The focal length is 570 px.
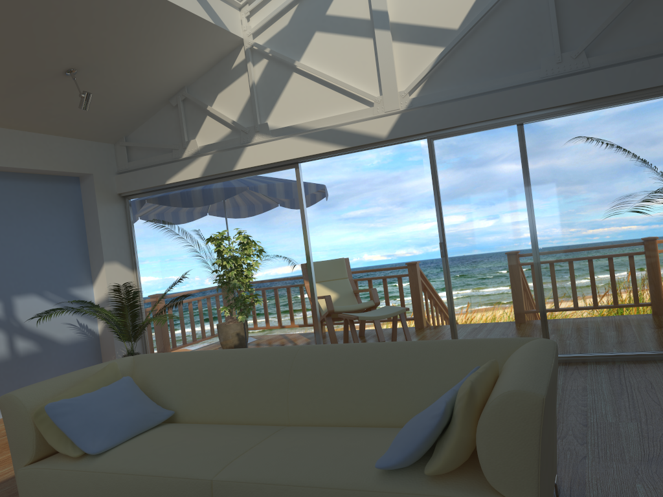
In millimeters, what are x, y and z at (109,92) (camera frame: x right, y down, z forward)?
(-2077, -1465, 5379)

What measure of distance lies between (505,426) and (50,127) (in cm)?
521

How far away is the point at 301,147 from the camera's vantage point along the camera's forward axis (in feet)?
17.5

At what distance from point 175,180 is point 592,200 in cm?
395

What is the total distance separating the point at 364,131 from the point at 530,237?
1.68 metres

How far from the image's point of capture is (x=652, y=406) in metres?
3.31

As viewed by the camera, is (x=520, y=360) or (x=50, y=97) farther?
(x=50, y=97)

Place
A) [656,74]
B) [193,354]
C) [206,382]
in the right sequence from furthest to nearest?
[656,74] → [193,354] → [206,382]

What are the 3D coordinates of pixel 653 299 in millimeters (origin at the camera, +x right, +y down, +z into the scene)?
(2405, 384, 4287)

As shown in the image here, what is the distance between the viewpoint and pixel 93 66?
193 inches

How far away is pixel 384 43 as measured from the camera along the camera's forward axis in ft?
16.4

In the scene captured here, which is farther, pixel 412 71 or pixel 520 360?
pixel 412 71

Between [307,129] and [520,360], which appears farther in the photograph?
[307,129]

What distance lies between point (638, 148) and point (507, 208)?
103cm

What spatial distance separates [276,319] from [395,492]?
3905 mm

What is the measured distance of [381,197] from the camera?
11722 mm

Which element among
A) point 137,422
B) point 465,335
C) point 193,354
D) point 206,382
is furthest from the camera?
point 465,335

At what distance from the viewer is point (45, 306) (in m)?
5.55

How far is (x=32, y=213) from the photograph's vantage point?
5530 millimetres

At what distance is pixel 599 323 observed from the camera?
445 centimetres

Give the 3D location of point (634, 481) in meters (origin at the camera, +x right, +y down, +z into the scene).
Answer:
(1.28, 0.98, 2.43)

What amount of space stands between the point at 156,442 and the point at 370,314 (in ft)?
11.7

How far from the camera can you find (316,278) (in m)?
7.02
